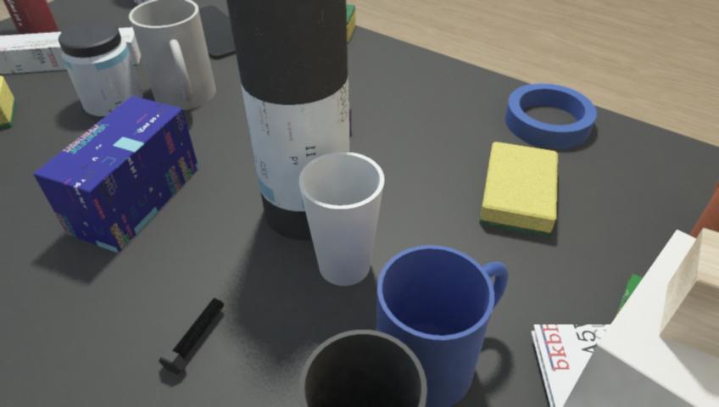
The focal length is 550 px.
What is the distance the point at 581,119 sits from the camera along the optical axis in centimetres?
65.3

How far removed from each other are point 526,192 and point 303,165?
0.225m

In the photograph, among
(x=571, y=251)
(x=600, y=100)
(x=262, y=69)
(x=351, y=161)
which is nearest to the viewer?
(x=262, y=69)

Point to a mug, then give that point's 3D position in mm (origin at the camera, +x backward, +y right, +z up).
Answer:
[440, 308], at (-435, 65, -84)

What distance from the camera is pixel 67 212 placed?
501mm

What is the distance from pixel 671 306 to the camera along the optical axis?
12.90 inches

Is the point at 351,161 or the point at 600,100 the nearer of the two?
the point at 351,161

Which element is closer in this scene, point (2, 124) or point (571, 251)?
point (571, 251)

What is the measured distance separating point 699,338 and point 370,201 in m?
0.227

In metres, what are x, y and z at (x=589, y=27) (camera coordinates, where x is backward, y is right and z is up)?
(-2.123, 0.896, 0.685)

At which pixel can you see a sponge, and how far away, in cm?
(521, 190), 53.6 cm

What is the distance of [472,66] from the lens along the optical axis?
0.758 meters

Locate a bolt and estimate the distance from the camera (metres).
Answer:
(190, 338), 0.434 metres

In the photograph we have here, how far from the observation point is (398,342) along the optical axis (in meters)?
0.326

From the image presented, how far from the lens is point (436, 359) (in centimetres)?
35.3

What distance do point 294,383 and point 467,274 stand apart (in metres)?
0.158

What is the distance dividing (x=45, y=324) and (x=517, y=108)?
0.532 m

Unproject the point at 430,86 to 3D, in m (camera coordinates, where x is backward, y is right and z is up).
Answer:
(-0.722, 0.094, 0.155)

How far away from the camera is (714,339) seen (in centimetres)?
31.3

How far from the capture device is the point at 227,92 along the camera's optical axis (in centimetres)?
71.3
